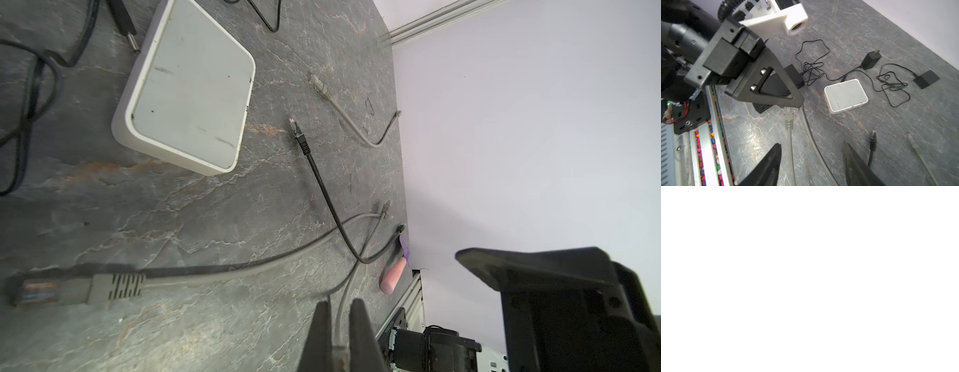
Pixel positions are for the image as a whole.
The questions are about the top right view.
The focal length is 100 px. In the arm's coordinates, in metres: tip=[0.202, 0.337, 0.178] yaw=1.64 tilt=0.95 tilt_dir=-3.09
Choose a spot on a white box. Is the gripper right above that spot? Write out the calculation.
White box: at (845, 95)
Spot straight below the gripper: (809, 148)
Error right in the image ≈ 0.096 m
Error up in the image ≈ 0.115 m
Image right, in the arm's axes = (cos(yaw), sin(yaw)) = (cos(1.64), sin(1.64)) = (-0.069, 0.998)
Image up, in the arm's axes = (-sin(yaw), cos(yaw)) = (-0.998, -0.069)
Move = error right × image right + error up × image up = 0.096 × (-0.069, 0.998) + 0.115 × (-0.998, -0.069) = (-0.121, 0.088) m
New position = tip + move = (0.202, 0.337) + (-0.121, 0.088) = (0.081, 0.425) m
Distance to move = √((-0.121)² + 0.088²) = 0.150 m
Lined up (within 0.02 m)? 0.150 ≥ 0.02, so no
